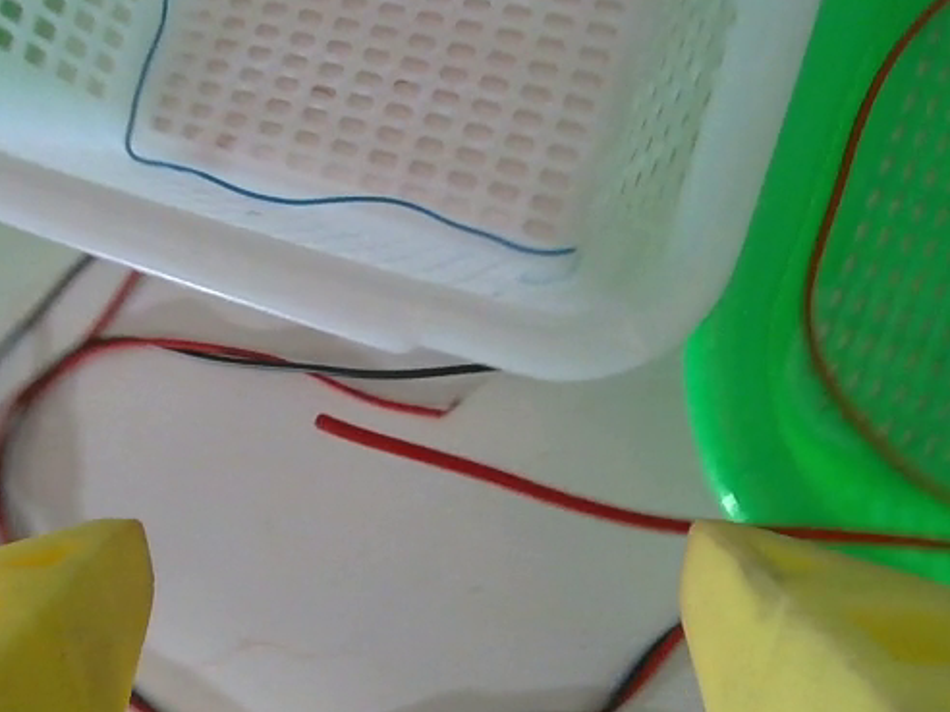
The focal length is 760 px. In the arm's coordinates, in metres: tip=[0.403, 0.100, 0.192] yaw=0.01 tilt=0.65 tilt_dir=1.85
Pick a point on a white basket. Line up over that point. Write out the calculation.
White basket: pixel (489, 56)
Spot straight below the gripper: (515, 462)
Offset right in the image ≈ -0.006 m
Offset up in the image ≈ 0.146 m
Image right, in the arm's axes = (cos(yaw), sin(yaw)) = (cos(0.01), sin(0.01)) = (1.000, 0.010)
Image up, in the arm's axes = (-sin(yaw), cos(yaw)) = (-0.010, 1.000)
Move = offset right × image right + offset up × image up = -0.006 × (1.000, 0.010) + 0.146 × (-0.010, 1.000) = (-0.007, 0.146) m
Goal = tip + move = (0.403, 0.100) + (-0.007, 0.146) = (0.396, 0.246) m
Distance to move = √((-0.007)² + 0.146²) = 0.146 m
Lined up to begin with (within 0.02 m)? 0.146 ≥ 0.02, so no
